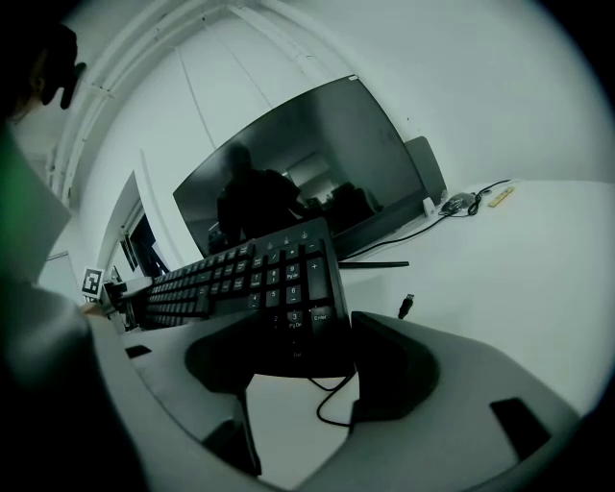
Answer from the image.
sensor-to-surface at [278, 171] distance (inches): 12.4
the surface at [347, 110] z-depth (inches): 10.6
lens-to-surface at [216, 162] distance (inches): 12.5
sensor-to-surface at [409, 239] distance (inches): 14.0
